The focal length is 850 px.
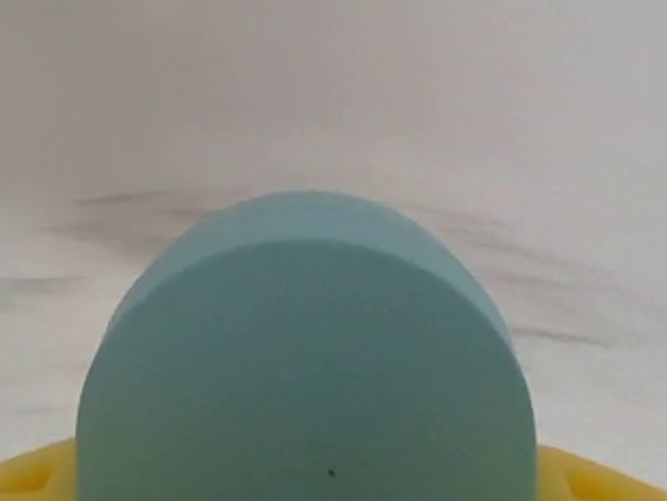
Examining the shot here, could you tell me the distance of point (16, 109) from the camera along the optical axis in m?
0.13

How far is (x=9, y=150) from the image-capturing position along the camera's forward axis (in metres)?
0.13

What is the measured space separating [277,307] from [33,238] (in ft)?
0.25

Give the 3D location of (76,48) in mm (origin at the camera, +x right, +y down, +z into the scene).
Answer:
(-39, -31, 127)

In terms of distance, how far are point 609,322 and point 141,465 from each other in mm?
108

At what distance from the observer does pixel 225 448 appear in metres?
0.07

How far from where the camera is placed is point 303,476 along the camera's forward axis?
0.228 feet

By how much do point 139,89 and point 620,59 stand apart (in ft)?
0.27

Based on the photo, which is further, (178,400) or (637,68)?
(637,68)

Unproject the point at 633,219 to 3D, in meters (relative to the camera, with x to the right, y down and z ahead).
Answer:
(0.053, -0.006, 0.153)

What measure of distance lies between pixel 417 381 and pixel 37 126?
8.4 cm

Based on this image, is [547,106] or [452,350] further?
[547,106]

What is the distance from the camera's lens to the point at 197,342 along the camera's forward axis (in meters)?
0.07

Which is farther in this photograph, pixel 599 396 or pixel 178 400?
pixel 599 396

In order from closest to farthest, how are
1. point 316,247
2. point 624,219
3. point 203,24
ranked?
point 316,247
point 203,24
point 624,219

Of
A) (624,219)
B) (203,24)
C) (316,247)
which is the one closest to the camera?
(316,247)

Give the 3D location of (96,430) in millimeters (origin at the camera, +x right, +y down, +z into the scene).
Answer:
(-20, 15, 71)

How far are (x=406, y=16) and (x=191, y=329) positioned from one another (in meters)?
0.09

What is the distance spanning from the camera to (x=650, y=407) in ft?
0.53

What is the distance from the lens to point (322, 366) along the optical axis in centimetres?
6.9

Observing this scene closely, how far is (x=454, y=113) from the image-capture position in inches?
5.60

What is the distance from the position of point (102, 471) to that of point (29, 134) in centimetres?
7.3

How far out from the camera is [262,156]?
136mm
